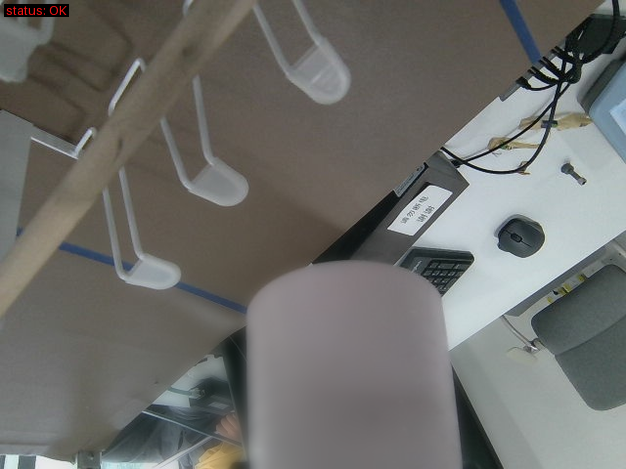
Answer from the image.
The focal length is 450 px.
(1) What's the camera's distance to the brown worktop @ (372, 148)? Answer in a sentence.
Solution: As far as I can tell, the brown worktop @ (372, 148) is 16.8 inches from the camera.
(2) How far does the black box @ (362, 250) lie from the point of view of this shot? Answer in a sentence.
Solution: In this image, the depth of the black box @ (362, 250) is roughly 23.4 inches.
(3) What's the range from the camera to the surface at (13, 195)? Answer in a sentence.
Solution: The distance between the camera and the surface at (13, 195) comes out to 10.2 inches.
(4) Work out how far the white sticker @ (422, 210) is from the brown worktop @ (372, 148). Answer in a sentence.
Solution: Going straight from the white sticker @ (422, 210) to the brown worktop @ (372, 148) covers 6.9 inches.
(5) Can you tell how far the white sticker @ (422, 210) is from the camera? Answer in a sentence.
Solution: In camera coordinates, the white sticker @ (422, 210) has a depth of 22.5 inches.
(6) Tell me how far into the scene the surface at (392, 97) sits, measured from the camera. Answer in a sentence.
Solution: The distance between the camera and the surface at (392, 97) comes out to 15.5 inches.
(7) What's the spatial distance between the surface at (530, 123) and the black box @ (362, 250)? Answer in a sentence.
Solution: The black box @ (362, 250) lies at a distance from the surface at (530, 123) of about 11.4 inches.
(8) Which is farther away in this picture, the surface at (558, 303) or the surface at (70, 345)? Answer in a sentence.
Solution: When the surface at (558, 303) and the surface at (70, 345) are compared by camera distance, the farther is the surface at (558, 303).
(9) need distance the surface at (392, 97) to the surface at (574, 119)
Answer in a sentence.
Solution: The surface at (574, 119) lies at a distance from the surface at (392, 97) of about 14.7 inches.
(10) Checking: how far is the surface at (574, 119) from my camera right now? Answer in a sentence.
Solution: Along the camera's viewing axis, the surface at (574, 119) is 24.5 inches out.
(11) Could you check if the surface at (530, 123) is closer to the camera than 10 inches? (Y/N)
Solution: N
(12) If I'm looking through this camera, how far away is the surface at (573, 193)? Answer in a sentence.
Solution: Along the camera's viewing axis, the surface at (573, 193) is 30.5 inches out.
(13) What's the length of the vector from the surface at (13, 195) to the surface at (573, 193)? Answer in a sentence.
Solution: A string stretched from the surface at (13, 195) to the surface at (573, 193) would measure 31.8 inches.
